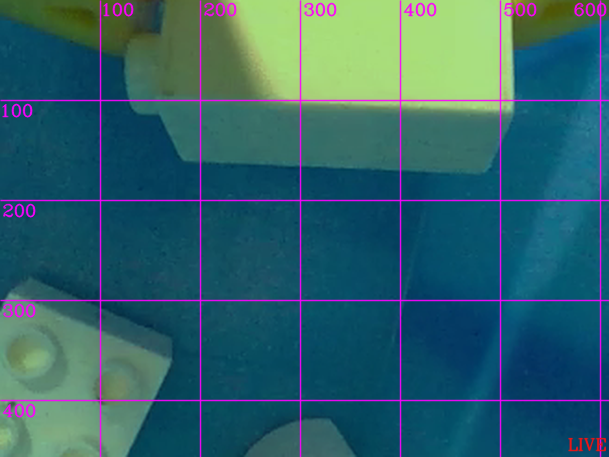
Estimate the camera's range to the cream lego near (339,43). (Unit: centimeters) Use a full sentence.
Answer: The estimated depth of the cream lego near (339,43) from the camera is 7.8 centimetres.
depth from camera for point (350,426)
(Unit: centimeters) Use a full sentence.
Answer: Point (350,426) appears at a camera distance of 16.5 centimetres.
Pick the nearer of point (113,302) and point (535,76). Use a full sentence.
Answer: Comparing point (113,302) with point (535,76), the nearer to the camera is point (535,76).
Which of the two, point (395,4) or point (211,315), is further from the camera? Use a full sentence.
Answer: Checking point (395,4) against point (211,315), the farther from the camera turns out to be point (211,315).
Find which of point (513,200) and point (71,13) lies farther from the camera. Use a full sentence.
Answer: Of point (513,200) and point (71,13), the more distant from the viewpoint is point (513,200).
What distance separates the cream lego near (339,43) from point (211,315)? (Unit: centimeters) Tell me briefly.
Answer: Straight-line distance, the cream lego near (339,43) to point (211,315): 9.1 centimetres.
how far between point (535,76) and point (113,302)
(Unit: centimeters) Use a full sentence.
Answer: Taking depth into account, point (535,76) and point (113,302) are 9.4 centimetres apart.
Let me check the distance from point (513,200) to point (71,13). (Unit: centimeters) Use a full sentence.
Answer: As the crow flies, point (513,200) to point (71,13) is 7.8 centimetres.
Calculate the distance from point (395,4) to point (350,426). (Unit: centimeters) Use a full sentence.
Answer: Between point (395,4) and point (350,426), the distance is 11.1 centimetres.
